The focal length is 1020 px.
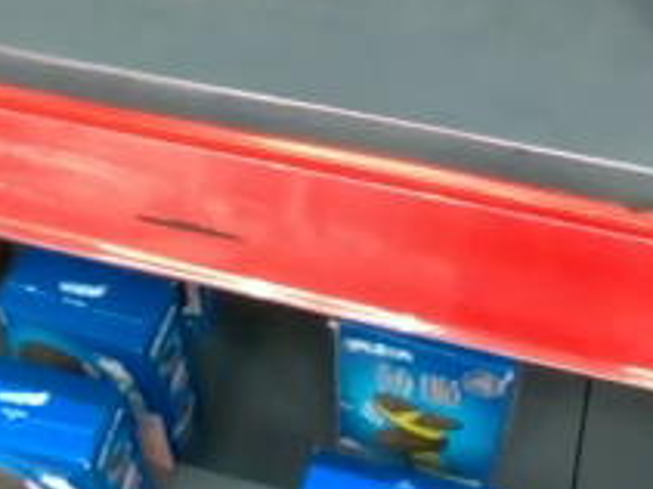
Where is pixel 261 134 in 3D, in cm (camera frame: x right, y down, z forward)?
(-1.6, -2.6, 24.2)

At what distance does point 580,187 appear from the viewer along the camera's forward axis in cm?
22.2

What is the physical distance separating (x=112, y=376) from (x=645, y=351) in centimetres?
36.4

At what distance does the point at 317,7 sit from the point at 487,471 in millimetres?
386

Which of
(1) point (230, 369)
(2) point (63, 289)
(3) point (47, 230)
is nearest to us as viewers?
(3) point (47, 230)

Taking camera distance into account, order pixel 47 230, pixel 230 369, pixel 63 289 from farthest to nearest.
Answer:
pixel 230 369 → pixel 63 289 → pixel 47 230

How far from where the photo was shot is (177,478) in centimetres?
61.0

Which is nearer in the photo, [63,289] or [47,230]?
[47,230]

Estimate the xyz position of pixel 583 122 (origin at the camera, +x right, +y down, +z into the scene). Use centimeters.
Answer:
(5.7, -2.7, 22.9)

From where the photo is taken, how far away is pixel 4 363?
52.2 cm

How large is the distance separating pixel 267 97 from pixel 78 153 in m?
0.049

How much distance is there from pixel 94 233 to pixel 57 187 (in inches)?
0.60

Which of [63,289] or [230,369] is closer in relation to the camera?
[63,289]

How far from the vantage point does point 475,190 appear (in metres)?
0.220

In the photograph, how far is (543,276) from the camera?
0.225 metres

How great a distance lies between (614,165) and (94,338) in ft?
1.190

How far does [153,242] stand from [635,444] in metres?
0.446

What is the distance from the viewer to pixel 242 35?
0.253 meters

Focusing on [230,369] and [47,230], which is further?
[230,369]

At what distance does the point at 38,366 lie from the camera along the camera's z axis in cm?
53.8

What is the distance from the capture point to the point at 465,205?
0.221 m

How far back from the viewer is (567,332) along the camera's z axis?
23.0 centimetres

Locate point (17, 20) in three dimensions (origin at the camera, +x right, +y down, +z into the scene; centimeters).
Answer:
(-8.1, -5.8, 26.0)
